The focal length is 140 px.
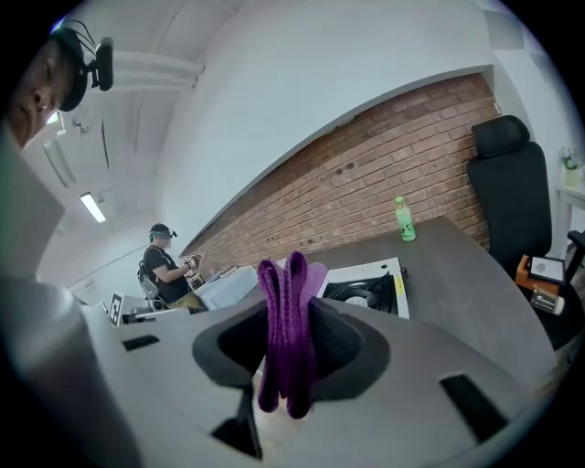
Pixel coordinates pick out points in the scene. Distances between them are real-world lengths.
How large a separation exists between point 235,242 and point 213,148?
1.034 m

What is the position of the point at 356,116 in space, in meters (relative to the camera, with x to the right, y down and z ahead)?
(0.360, -0.628, 0.578)

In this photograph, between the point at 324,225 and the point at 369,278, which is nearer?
the point at 369,278

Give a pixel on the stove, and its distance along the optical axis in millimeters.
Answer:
(370, 286), 339 millimeters

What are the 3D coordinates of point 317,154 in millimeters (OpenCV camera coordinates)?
(164, -472, 775)

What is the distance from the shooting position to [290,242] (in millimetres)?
1141

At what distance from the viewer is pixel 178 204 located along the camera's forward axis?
1869 mm

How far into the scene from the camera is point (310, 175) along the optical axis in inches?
33.52

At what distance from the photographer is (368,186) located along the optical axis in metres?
0.697

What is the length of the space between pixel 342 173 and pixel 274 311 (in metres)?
0.834

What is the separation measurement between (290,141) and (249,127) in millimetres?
343

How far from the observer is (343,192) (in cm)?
78.6

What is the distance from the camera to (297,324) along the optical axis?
84 mm

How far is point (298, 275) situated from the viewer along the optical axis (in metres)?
0.099

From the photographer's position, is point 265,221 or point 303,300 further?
point 265,221

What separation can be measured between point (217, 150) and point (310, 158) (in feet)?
2.646

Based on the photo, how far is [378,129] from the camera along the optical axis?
55.5 centimetres

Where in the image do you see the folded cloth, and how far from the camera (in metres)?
[285, 321], 0.082 metres

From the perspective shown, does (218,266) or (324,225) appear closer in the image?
(324,225)
